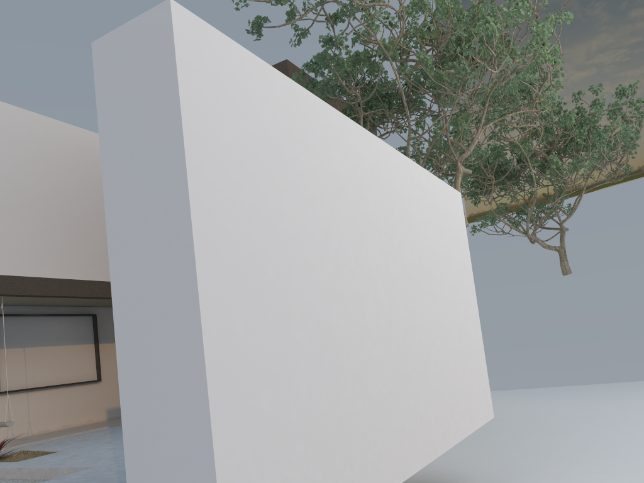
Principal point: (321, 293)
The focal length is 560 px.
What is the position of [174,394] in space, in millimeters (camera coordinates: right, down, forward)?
(-577, 394, 2171)

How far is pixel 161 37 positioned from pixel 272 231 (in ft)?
3.06

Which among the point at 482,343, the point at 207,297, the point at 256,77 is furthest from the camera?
the point at 482,343

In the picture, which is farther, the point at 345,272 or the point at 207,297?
the point at 345,272

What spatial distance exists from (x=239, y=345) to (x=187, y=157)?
0.78 metres

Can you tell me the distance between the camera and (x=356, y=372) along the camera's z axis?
3161mm

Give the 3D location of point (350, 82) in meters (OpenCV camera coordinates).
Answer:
(0.41, -3.02, 7.90)

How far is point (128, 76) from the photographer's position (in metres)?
2.36

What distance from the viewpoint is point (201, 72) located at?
2.35 meters

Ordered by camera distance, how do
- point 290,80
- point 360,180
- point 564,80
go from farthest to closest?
point 564,80
point 360,180
point 290,80

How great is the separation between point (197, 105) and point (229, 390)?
1178 mm

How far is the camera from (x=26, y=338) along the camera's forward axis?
942cm

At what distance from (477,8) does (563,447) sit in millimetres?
5546

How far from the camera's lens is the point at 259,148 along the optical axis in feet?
8.70

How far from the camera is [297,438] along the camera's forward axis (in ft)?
8.36

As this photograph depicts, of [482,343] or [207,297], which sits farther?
[482,343]

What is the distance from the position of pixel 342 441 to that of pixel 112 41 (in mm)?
2189

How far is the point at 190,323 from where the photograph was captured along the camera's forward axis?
7.02ft

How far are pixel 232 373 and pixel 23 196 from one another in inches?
364

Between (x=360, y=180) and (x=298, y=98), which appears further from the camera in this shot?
(x=360, y=180)

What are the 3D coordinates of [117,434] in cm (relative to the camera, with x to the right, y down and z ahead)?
(-269, 184, 730)

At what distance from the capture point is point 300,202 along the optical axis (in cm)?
291

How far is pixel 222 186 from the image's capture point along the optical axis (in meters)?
2.36
